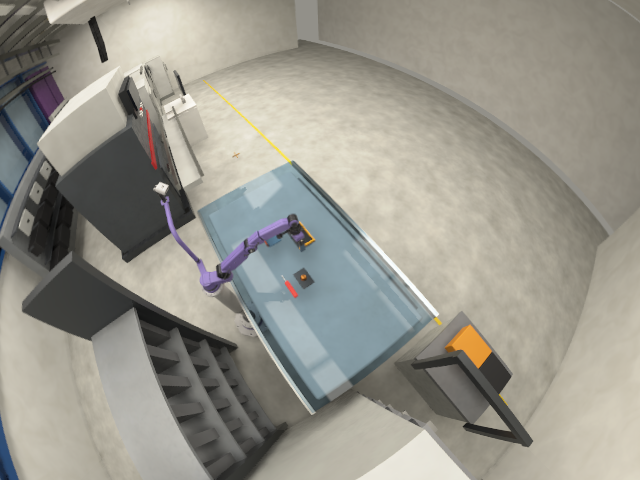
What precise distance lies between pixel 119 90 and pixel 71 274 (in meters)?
2.542

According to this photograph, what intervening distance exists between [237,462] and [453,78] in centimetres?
796.1

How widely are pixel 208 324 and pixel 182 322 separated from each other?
3.644ft

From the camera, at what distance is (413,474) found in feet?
1.088

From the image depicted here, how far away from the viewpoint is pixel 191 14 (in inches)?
170.78

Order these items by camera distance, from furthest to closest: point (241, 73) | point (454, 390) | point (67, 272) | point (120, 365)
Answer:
point (241, 73) → point (454, 390) → point (120, 365) → point (67, 272)

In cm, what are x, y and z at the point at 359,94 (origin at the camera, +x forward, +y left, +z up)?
(471.6, -88.0, 324.3)

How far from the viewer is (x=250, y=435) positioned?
1.205m

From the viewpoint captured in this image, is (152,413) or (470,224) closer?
(152,413)

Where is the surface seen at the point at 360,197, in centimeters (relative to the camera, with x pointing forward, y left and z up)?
(308.4, -52.3, 54.9)

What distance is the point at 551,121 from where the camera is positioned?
3.237 m

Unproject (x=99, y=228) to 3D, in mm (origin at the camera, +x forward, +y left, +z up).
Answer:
(2111, 2694, 140)

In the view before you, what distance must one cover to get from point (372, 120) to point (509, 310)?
381.8 centimetres

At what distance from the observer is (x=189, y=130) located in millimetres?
3672

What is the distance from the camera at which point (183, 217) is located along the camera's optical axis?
287.0 cm

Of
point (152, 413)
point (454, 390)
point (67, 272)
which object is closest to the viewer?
point (67, 272)

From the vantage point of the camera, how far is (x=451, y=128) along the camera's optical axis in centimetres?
404.2

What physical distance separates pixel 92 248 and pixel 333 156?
430.8cm

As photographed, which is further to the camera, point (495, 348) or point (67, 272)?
point (495, 348)

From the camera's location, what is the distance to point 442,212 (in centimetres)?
293.3

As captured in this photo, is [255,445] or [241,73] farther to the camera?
[241,73]

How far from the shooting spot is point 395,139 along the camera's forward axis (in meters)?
3.765

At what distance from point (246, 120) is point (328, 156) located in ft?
6.677
